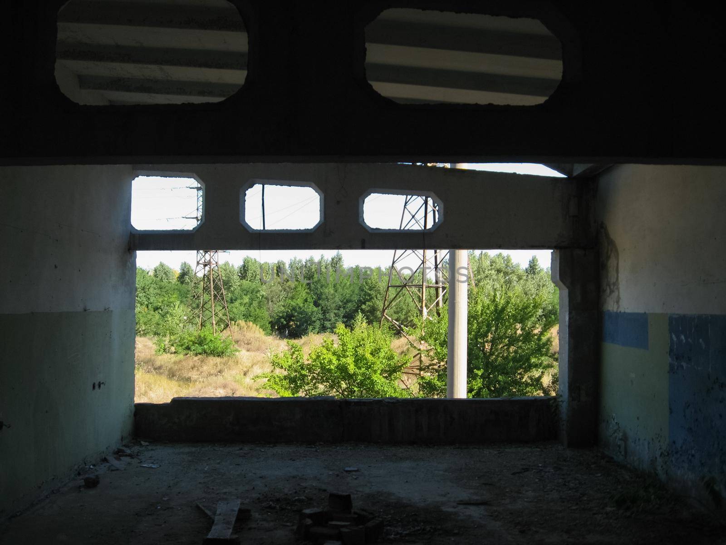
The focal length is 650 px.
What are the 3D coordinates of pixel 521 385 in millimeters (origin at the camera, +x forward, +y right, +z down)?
(19125, 4668, 3328)

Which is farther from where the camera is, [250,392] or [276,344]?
[276,344]

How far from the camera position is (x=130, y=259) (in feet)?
28.8

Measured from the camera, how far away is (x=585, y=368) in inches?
334

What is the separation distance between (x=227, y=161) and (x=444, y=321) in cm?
1833

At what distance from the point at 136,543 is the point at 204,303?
32252 mm

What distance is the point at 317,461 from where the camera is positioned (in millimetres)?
7707

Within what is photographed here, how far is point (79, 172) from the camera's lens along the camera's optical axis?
7160mm

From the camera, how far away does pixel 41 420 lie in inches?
242

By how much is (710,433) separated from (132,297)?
7.02 meters

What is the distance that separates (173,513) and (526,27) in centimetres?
536

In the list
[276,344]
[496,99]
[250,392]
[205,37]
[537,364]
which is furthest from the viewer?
[276,344]

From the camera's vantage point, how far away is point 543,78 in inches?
272

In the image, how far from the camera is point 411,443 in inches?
346

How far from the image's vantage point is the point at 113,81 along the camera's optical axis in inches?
305

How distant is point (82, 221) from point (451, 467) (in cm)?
503

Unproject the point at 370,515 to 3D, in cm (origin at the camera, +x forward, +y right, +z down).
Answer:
(539, 6, 202)

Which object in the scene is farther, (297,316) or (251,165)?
(297,316)

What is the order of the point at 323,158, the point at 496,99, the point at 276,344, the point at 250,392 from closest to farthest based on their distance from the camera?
the point at 323,158, the point at 496,99, the point at 250,392, the point at 276,344

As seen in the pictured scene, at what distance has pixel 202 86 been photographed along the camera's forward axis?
7598 mm

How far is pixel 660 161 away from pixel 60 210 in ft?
19.1

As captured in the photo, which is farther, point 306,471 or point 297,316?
point 297,316

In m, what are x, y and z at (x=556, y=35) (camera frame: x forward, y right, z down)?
(3.28, 0.98, -1.20)
